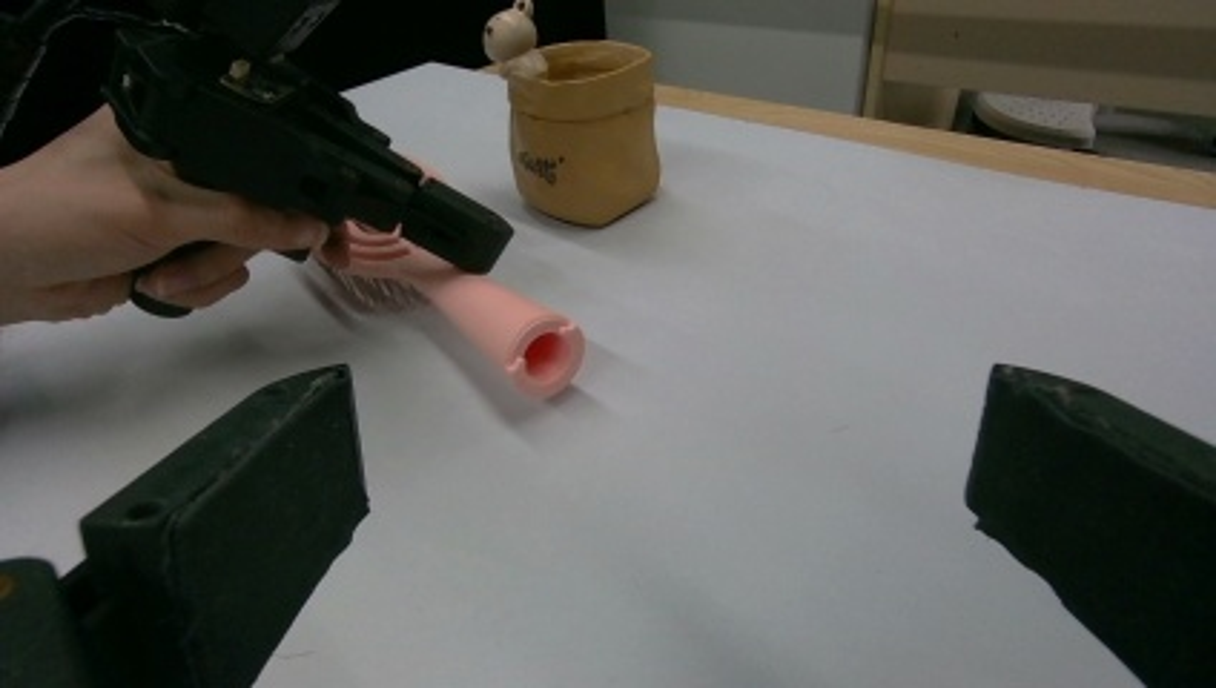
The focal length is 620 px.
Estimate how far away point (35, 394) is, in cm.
27.0
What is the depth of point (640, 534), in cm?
18.4
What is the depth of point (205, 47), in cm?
20.7
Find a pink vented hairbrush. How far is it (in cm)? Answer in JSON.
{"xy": [520, 333], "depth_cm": 21.8}
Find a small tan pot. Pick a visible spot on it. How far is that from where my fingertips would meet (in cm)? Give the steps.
Where the fingertips would meet: pixel (655, 391), depth: about 11.2 cm
Small tan pot: pixel (583, 150), depth: about 30.7 cm
Ahead = object depth - fingertip depth = 30.7 - 11.2 = 19.5 cm
Right of the fingertips: about -2.0 cm
Down from the fingertips: about -10.5 cm
Straight-line distance = sqrt(ahead^2 + right^2 + down^2) = sqrt(19.5^2 + (-2.0)^2 + (-10.5)^2) = 22.2 cm
